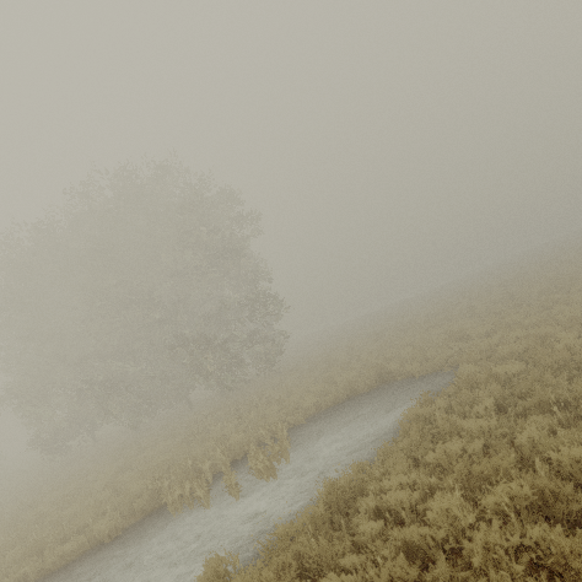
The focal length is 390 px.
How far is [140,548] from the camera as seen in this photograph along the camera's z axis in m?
8.95

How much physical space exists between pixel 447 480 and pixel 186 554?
5.64 metres

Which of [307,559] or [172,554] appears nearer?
[307,559]

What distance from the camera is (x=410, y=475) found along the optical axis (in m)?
6.64

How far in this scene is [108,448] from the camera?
2378cm

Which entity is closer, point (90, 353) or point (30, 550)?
point (30, 550)

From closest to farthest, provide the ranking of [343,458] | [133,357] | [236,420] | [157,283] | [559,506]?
[559,506] → [343,458] → [236,420] → [133,357] → [157,283]

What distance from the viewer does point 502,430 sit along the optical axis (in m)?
7.43

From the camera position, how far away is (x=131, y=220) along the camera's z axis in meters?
24.2

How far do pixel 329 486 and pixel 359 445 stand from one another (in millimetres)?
3732

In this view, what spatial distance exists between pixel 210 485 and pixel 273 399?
9.02 metres

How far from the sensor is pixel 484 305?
21.1 meters

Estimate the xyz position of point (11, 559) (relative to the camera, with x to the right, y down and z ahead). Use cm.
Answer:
(-789, 758, 1010)

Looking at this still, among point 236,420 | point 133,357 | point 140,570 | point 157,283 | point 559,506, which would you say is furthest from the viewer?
point 157,283

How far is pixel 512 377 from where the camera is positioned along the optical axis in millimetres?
9932

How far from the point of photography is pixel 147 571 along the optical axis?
7.79m

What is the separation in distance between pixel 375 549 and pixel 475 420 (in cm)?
390

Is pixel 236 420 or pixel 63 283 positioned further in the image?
pixel 63 283

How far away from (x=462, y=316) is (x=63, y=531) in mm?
20961
